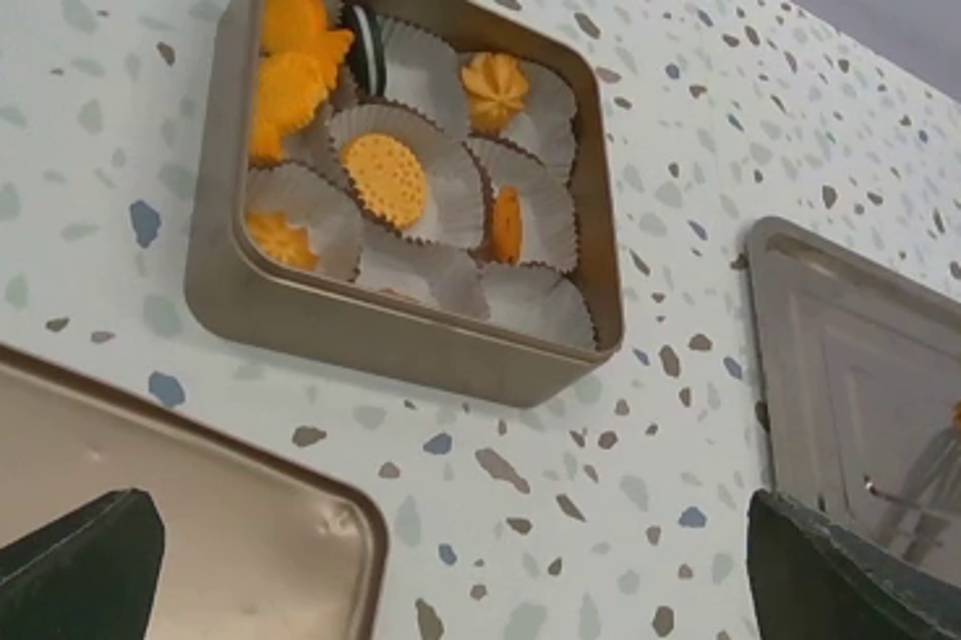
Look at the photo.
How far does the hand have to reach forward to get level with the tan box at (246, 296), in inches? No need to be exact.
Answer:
about 8in
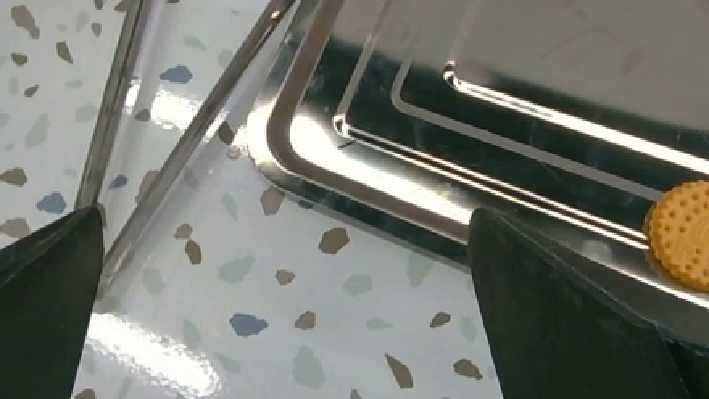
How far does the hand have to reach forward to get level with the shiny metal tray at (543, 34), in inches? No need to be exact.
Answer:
about 7in
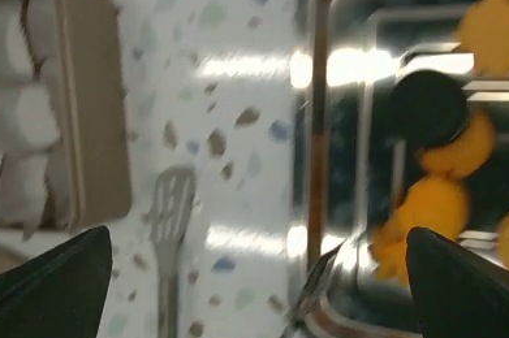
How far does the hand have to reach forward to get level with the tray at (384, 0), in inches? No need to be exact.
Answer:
about 8in
